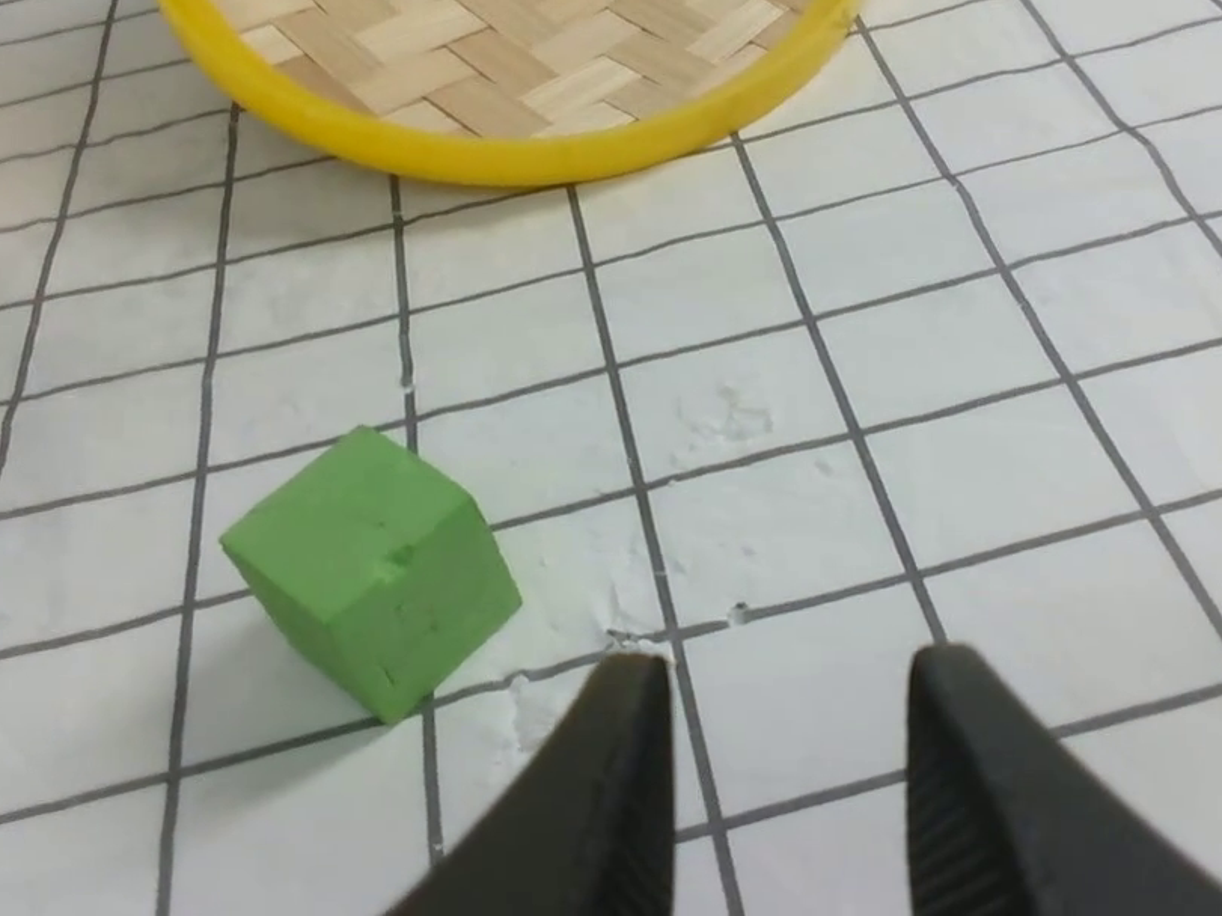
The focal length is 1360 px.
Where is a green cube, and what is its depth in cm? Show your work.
Pixel: (368, 559)
Endpoints: (297, 475), (461, 662)
Span in the image = sqrt((461 - 297)^2 + (662 - 475)^2) = 249 px
True span: about 4.7 cm
Distance from the camera = focal length * true span / span in the image = 1360 * 4.7 / 249 = 25.7 cm
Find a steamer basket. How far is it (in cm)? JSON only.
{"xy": [501, 6], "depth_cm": 41.4}
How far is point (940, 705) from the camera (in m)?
0.102
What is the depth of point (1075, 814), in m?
0.087
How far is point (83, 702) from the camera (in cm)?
27.1
